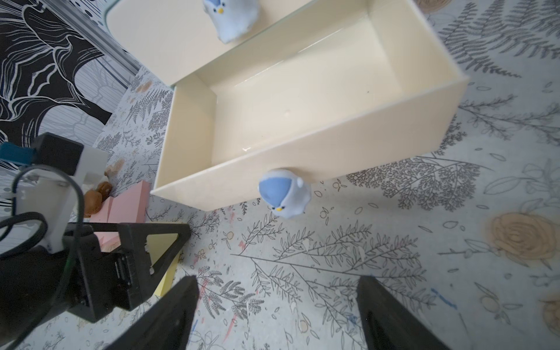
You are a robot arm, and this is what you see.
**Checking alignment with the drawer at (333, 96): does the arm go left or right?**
Right

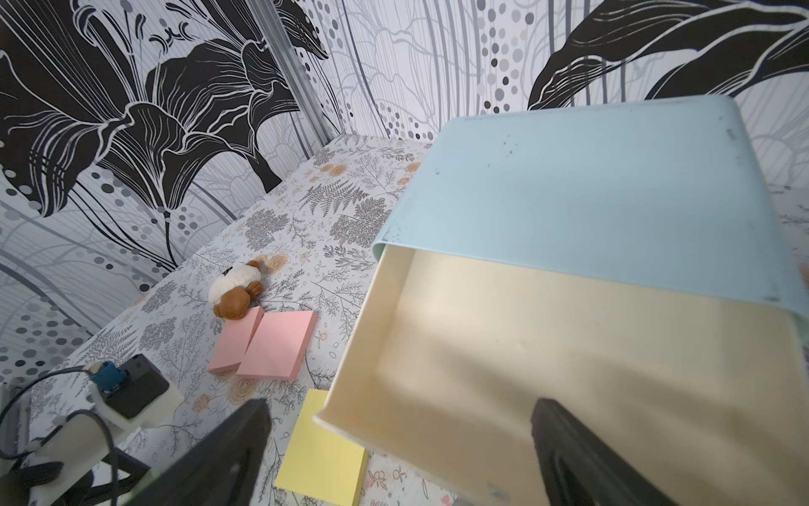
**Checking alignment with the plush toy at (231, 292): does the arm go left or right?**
Left

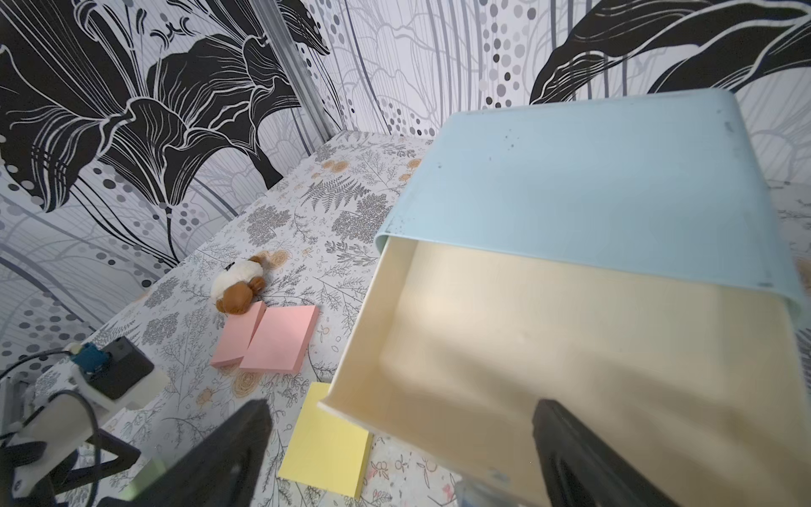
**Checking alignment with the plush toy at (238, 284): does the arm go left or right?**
Left

